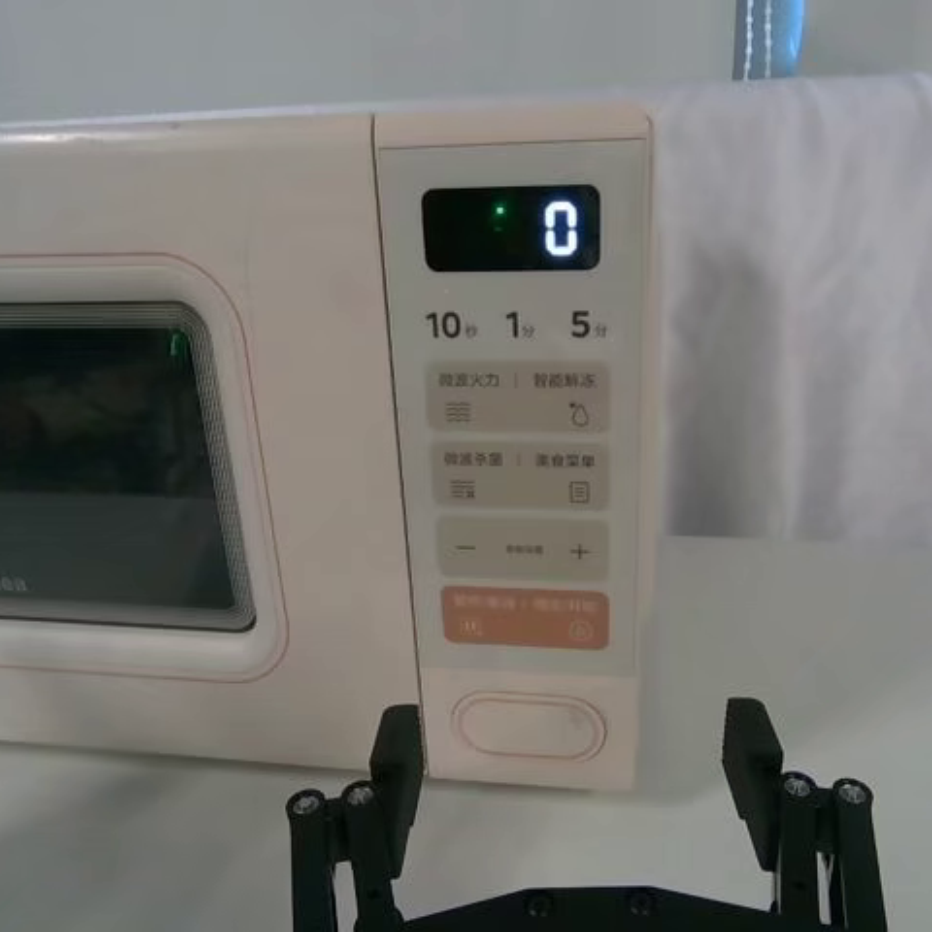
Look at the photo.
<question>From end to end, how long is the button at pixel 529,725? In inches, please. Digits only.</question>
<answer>2.2</answer>
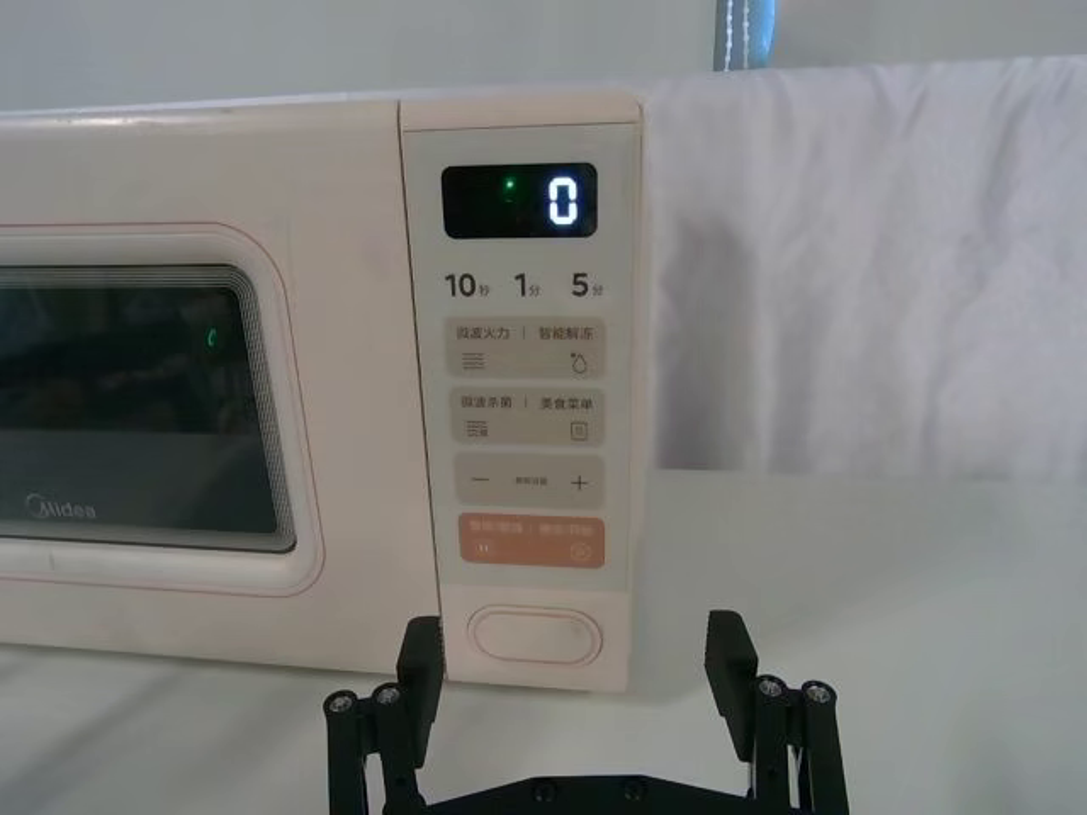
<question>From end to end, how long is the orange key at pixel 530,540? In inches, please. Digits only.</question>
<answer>2.3</answer>
